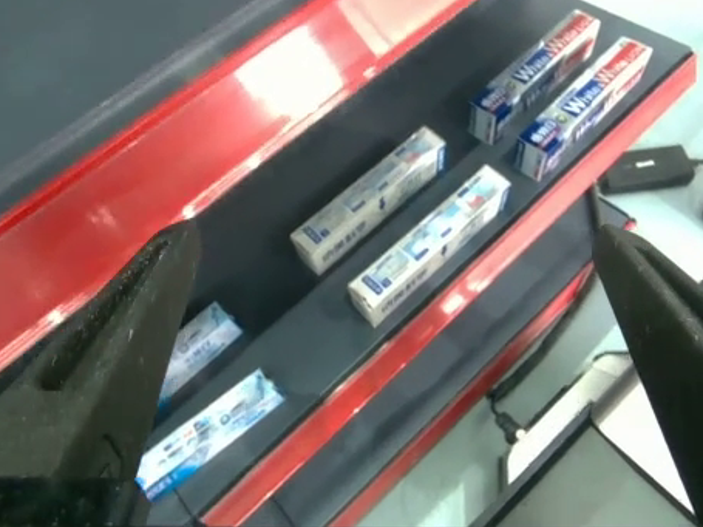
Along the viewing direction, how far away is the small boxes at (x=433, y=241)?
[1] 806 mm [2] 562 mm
2
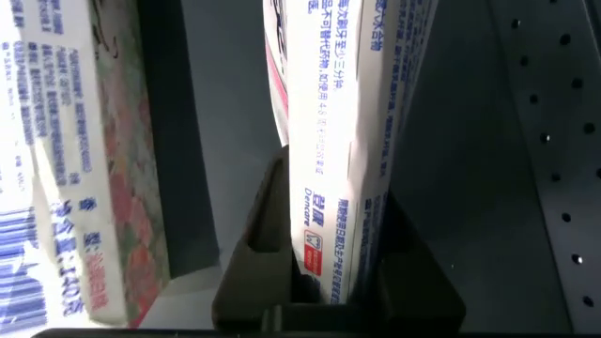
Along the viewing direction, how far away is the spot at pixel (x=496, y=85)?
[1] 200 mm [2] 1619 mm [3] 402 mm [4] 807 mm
1
